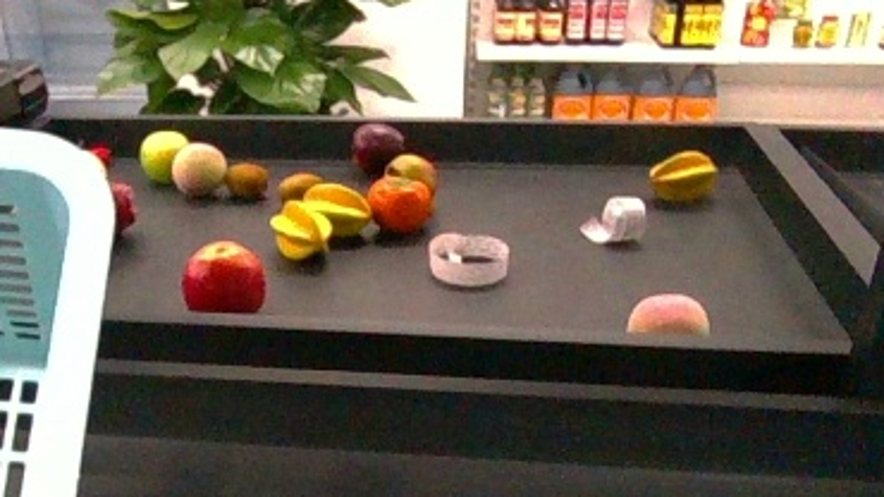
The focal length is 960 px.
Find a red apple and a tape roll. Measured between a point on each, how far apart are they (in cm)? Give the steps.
Red apple: at (221, 278), depth ~ 105.6 cm
Tape roll: at (469, 259), depth ~ 117.5 cm
Offset in the image plane ~ 29.3 cm
Depth offset = 117.5 - 105.6 = 11.9 cm
Distance = sqrt(offset in the image plane**2 + depth offset**2) = sqrt(29.3**2 + 11.9**2) = 31.6 cm
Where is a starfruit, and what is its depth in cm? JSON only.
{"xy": [682, 173], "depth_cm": 133.7}
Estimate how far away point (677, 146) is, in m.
1.47
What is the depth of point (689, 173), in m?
1.33
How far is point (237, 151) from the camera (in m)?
1.59
